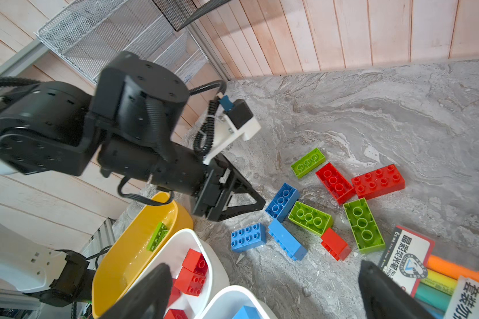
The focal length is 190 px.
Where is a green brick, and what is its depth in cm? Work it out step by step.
Pixel: (369, 240)
Edges: (352, 231), (375, 222)
Size in the image = √((375 - 352)² + (231 - 222)²) = 25 px
Actual size ≈ 3.2 cm
Depth = focal length · actual size / size in the image = 190 · 3.2 / 25 = 24.3 cm
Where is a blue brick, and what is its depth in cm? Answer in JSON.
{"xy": [292, 247], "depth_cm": 28.7}
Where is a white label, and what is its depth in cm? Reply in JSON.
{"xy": [465, 308], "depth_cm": 18.5}
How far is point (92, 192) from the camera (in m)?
0.689
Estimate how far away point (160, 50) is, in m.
0.681
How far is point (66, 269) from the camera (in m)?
0.401
